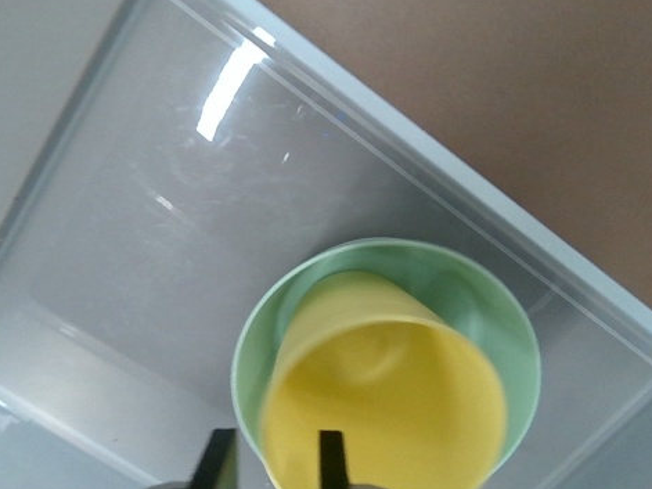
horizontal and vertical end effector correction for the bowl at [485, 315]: Right 3.4 in, up 1.2 in.
